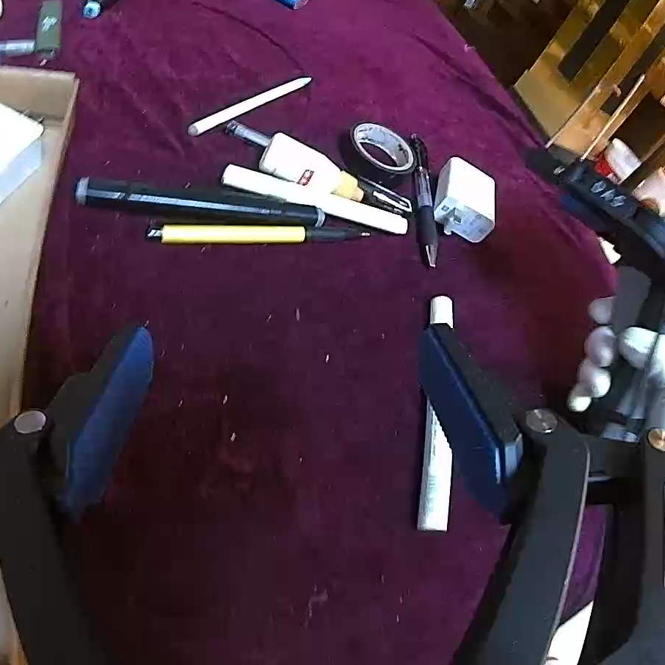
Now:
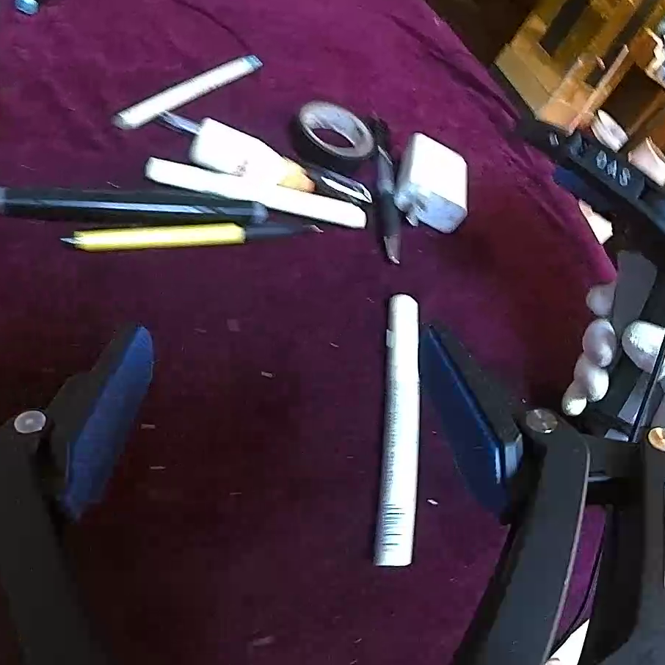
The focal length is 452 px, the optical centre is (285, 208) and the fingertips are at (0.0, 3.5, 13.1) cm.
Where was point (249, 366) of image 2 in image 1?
[308, 354]
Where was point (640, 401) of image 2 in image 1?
[635, 396]
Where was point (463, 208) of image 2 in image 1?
[492, 221]
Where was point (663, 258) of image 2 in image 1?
[655, 272]
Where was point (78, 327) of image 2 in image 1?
[153, 313]
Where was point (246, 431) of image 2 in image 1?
[305, 411]
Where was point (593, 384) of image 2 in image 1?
[596, 383]
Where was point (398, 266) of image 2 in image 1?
[435, 270]
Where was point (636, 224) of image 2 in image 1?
[628, 241]
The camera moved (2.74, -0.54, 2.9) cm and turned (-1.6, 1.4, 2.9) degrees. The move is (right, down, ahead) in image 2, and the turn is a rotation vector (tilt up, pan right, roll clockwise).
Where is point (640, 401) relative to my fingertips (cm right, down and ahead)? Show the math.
Same point in image 1: (635, 396)
Lens distortion: large, but it has little effect on this depth
Without the rotation = (635, 396) rotated by (1.6, -1.4, -2.9) degrees = (623, 361)
Parallax in y = 361 − 401 = -40 px
Pixels from centre = 361 − 208 = 153 px
Depth = (focal length × move down − pixels from centre × move ahead) ÷ parallax = (452 × (-0.54) − 153 × 2.9) ÷ (-40) = (-244.08 − 443.7) ÷ (-40) = -687.78 ÷ (-40) = 17.2 cm
Right of the camera ≈ 19.3 cm
Down from the camera ≈ 10.6 cm
From the fingertips = (right, down, depth) − fingertips = (19.3, 10.6, 17.2) − (0.0, 3.5, 13.1) = (19.3, 7.1, 4.1) cm
Would the fingertips close on that exact spot? no
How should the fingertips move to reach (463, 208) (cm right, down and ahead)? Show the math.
Same point in image 1: (492, 221)
Lens distortion: too large to triangulate
Depth by eye ≈ 28.6 cm
Right of the camera ≈ 11.9 cm
Down from the camera ≈ 0.0 cm
From the fingertips = (right, down, depth) − fingertips = (11.9, 0.0, 28.6) − (0.0, 3.5, 13.1) = (11.9, -3.5, 15.5) cm
Would the fingertips close on that exact spot? no
